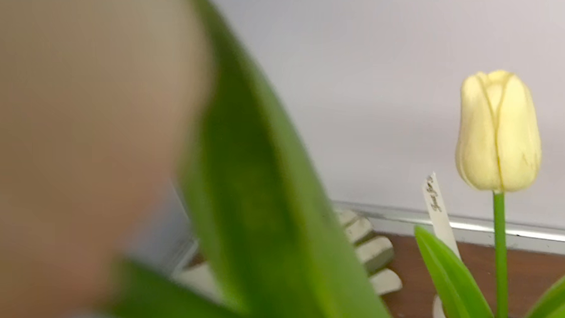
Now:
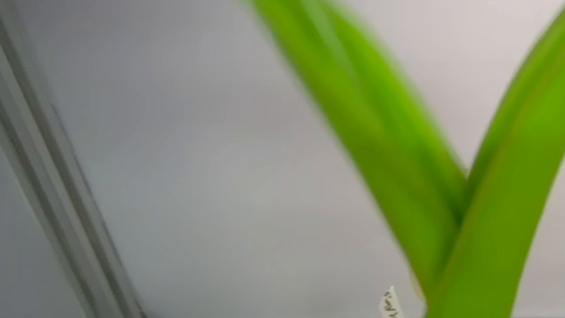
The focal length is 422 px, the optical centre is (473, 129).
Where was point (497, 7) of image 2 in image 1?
out of view
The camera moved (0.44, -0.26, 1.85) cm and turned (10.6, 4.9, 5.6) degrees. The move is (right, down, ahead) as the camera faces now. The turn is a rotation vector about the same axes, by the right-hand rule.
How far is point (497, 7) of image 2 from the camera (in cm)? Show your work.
Match in image 1: out of view, so can't triangulate
Estimated depth ≈ 34.7 cm
